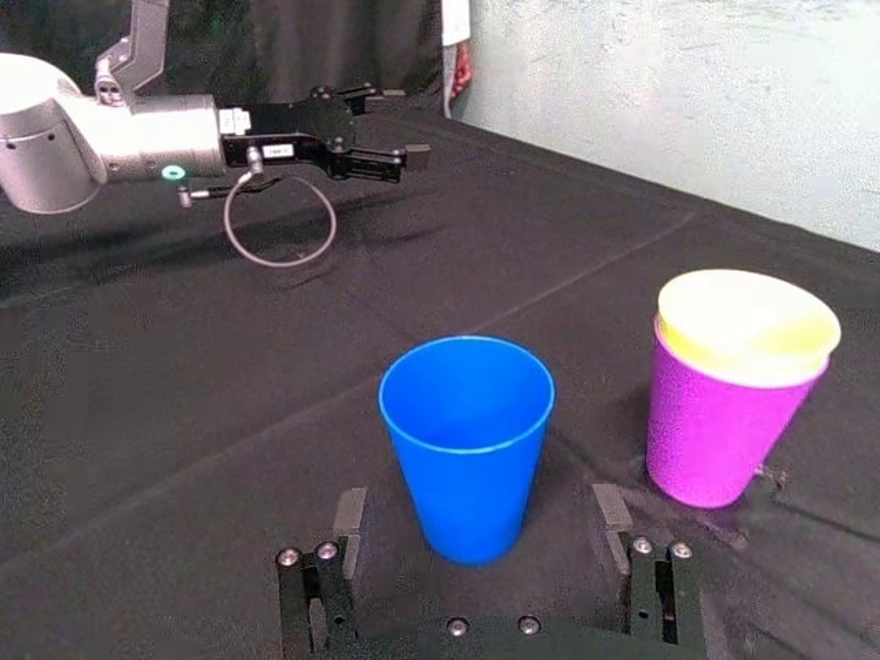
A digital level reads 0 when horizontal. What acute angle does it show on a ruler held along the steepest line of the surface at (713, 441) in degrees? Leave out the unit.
83
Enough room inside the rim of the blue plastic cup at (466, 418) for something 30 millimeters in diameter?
yep
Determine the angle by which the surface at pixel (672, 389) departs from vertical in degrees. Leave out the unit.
7
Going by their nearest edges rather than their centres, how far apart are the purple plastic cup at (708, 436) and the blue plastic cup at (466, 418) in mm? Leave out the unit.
47
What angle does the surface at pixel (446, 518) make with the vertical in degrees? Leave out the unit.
9
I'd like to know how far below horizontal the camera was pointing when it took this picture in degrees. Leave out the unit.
35
